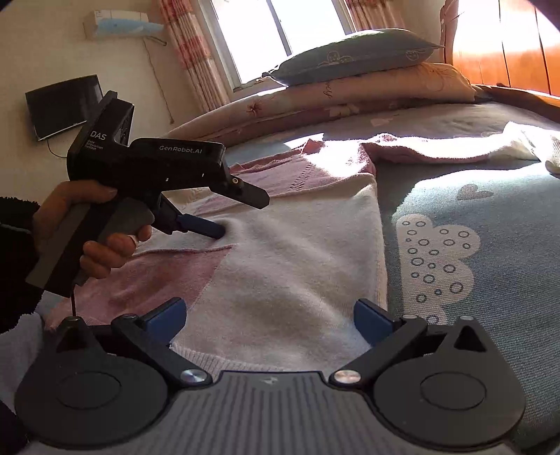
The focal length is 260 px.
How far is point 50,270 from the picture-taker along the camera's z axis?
0.508 feet

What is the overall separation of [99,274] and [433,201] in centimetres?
31.6

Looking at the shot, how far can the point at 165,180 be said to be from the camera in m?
0.196

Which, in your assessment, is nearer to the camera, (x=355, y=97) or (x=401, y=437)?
(x=401, y=437)

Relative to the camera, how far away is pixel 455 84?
25.93 inches

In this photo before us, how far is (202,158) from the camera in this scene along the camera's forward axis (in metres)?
0.182

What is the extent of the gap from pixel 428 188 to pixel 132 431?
30.0 cm

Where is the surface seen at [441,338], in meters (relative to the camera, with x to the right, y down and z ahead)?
(0.059, 0.034, 0.072)

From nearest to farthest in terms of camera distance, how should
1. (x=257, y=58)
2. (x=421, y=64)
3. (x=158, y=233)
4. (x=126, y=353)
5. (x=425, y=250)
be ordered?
1. (x=126, y=353)
2. (x=425, y=250)
3. (x=158, y=233)
4. (x=421, y=64)
5. (x=257, y=58)

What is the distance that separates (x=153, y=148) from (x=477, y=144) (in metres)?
0.464

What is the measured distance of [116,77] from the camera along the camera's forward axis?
182.7 centimetres

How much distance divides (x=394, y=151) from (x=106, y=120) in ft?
1.092

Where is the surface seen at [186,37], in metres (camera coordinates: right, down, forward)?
(-0.958, -2.289, 2.155)

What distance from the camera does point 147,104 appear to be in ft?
7.329

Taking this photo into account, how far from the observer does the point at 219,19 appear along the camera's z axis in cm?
214.9

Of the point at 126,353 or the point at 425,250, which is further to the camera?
the point at 425,250

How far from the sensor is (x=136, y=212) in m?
0.208

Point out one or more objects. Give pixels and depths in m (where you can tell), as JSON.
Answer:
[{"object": "blue bedsheet", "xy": [473, 217], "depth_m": 0.177}, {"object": "sweater", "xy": [287, 252], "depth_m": 0.223}, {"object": "wall screen", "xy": [60, 105]}]
